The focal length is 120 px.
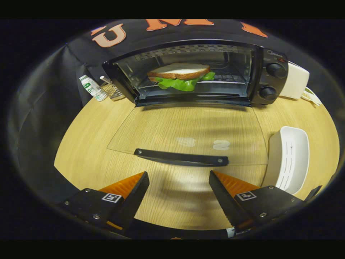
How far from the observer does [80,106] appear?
38.93 inches

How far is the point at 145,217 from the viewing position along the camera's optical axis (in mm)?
158

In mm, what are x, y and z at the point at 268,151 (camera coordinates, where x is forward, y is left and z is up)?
(161, -178, -44)

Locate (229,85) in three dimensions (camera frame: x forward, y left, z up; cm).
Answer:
(23.6, -13.1, 12.0)

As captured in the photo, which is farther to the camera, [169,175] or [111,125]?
[111,125]

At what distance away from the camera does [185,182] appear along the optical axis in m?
0.18

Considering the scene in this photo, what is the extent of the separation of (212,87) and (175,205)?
0.960 ft

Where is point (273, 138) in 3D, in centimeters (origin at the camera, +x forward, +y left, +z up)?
(15.5, -18.3, -1.7)

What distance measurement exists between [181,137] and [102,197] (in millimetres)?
192

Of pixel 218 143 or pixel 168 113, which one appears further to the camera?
pixel 168 113

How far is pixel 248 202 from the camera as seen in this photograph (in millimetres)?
56

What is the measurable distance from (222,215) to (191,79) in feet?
0.98

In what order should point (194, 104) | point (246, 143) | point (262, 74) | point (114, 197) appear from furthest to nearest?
point (194, 104)
point (246, 143)
point (262, 74)
point (114, 197)

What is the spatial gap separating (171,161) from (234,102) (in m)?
0.19

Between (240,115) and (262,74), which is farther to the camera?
(240,115)

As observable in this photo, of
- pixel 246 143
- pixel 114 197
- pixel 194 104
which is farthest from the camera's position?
pixel 194 104

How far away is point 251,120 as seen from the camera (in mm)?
212

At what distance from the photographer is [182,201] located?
0.536 feet

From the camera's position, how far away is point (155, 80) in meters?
0.28

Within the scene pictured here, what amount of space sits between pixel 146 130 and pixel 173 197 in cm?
18.3

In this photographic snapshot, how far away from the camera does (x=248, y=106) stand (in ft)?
0.77

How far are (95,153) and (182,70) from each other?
348 millimetres

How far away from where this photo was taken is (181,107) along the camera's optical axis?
0.973 feet
